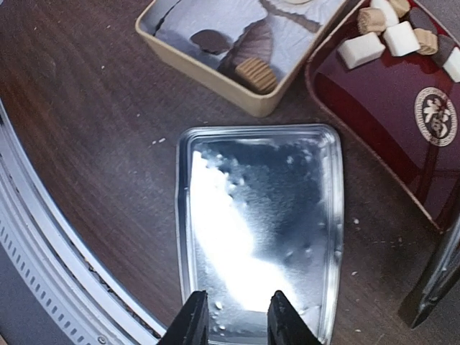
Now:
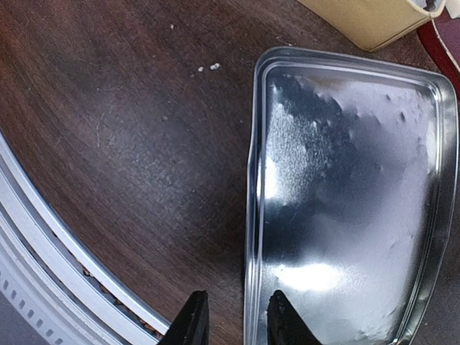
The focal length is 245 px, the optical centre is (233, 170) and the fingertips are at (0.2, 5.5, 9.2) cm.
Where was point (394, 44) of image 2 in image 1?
[287, 106]
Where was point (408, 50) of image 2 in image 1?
[300, 108]
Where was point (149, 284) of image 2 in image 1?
[129, 275]
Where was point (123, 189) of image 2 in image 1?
[113, 213]
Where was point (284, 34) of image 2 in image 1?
[202, 115]
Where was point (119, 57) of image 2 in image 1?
[110, 133]
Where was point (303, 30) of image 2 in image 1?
[214, 110]
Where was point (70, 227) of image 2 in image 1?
[82, 237]
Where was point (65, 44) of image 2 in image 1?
[78, 122]
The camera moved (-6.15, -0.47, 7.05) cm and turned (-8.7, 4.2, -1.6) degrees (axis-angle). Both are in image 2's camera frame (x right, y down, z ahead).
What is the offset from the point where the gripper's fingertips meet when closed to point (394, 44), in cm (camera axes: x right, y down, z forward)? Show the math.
In image 1: (287, 106)
Lens distortion: too large to triangulate
Depth by eye: about 10.4 cm
Right of the camera: about 9.1 cm
Down from the camera: about -7.2 cm
Offset = (right, down, depth) - fingertips = (9.1, -7.2, 10.4) - (0.2, 5.5, 9.2) = (8.9, -12.7, 1.2) cm
Is that point where the fingertips would close? no
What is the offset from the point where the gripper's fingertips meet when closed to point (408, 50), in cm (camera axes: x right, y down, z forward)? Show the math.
In image 1: (300, 108)
Lens distortion: too large to triangulate
Depth by eye: about 10.4 cm
Right of the camera: about 10.1 cm
Down from the camera: about -7.0 cm
Offset = (right, down, depth) - fingertips = (10.1, -7.0, 10.4) - (0.2, 5.5, 9.2) = (9.9, -12.5, 1.2) cm
Is that point where the fingertips would close? no
